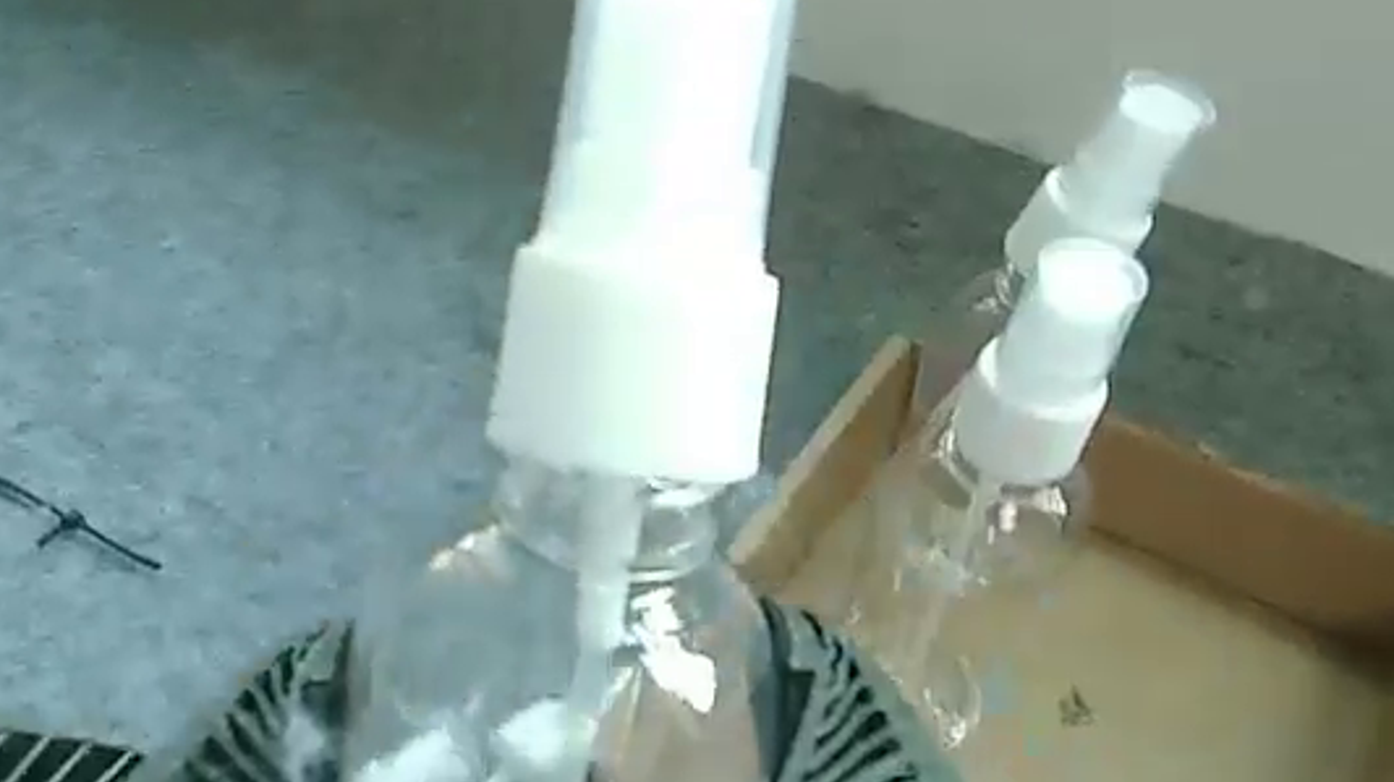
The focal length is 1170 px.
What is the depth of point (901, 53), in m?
0.445
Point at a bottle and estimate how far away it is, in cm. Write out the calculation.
Pixel: (982, 500)
Edge pixels: (922, 436), (1083, 524)
Span in the image = √((1083 - 922)² + (524 - 436)²) = 183 px
Real span ≈ 3.4 cm
Distance from the camera = focal length · real span / span in the image = 1170 · 3.4 / 183 = 21.7 cm
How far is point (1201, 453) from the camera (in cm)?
29.1
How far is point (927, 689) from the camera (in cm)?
29.2
